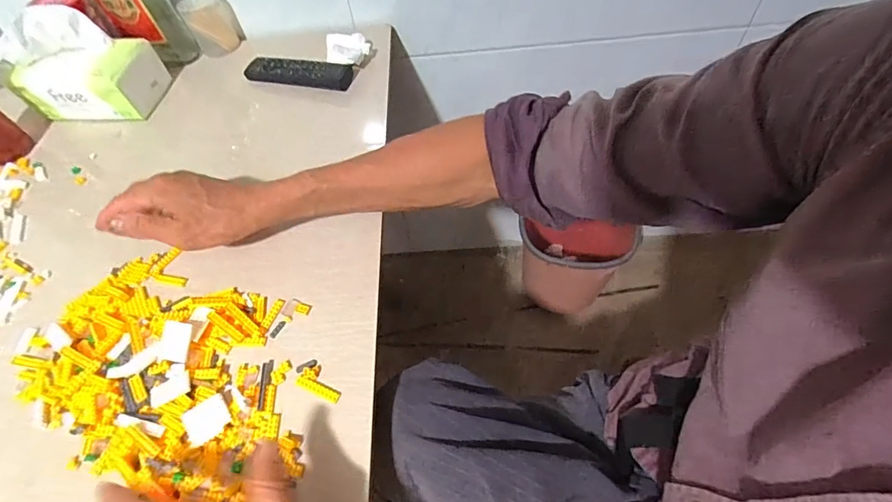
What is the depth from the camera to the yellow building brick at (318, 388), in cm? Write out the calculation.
Opposite edges: (297, 377), (339, 399)
True size parallel to the image plane ≈ 3.9 cm
Size in pixels = √((339 - 297)² + (399 - 377)²) = 47 px
Focal length ≈ 440 px
Depth = focal length × true size / size in pixels = 440 × 3.9 / 47 = 36.5 cm
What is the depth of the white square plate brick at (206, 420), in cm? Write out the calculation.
Opposite edges: (186, 433), (227, 406)
True size parallel to the image plane ≈ 3.8 cm
Size in pixels = √((227 - 186)² + (433 - 406)²) = 49 px
Depth = focal length × true size / size in pixels = 440 × 3.8 / 49 = 34.1 cm
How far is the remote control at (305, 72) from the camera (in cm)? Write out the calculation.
Opposite edges: (246, 67), (353, 79)
True size parallel to the image plane ≈ 14.1 cm
Size in pixels = √((353 - 246)² + (79 - 67)²) = 108 px
Depth = focal length × true size / size in pixels = 440 × 14.1 / 108 = 57.4 cm
